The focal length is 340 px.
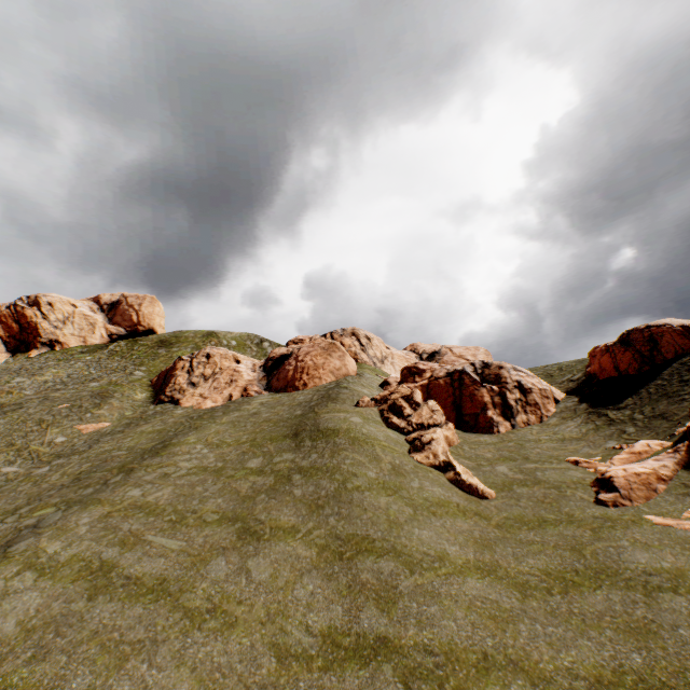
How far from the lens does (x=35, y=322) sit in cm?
5638

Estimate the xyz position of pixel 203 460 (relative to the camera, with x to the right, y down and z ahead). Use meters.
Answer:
(-7.63, 6.24, 18.58)

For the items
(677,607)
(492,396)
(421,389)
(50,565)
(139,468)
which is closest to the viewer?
(677,607)

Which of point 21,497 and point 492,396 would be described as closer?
point 21,497

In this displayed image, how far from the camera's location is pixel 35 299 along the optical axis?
191ft

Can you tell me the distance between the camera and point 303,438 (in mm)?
19203

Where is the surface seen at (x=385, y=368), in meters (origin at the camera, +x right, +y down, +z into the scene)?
(6.64, 3.81, 56.69)

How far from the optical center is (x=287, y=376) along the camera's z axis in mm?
33500

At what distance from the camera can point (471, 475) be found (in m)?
17.2

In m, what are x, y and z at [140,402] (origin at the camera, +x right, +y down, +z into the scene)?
(-20.97, 5.92, 35.41)

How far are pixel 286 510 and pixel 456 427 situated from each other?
52.1 ft

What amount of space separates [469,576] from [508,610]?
1.36 m

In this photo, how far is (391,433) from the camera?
2031 centimetres

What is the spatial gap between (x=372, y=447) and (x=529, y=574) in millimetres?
8511

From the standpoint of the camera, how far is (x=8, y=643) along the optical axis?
8750mm

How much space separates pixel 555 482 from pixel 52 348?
7114 cm

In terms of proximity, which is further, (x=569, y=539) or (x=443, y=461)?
(x=443, y=461)

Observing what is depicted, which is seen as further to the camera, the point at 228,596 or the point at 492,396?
the point at 492,396

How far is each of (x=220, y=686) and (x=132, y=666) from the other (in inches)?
86.6

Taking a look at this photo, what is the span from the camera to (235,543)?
12008 millimetres

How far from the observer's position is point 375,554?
11.3 m

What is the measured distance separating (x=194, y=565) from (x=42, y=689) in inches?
157

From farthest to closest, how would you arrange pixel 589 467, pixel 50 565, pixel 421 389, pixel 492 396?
pixel 421 389 > pixel 492 396 > pixel 589 467 > pixel 50 565
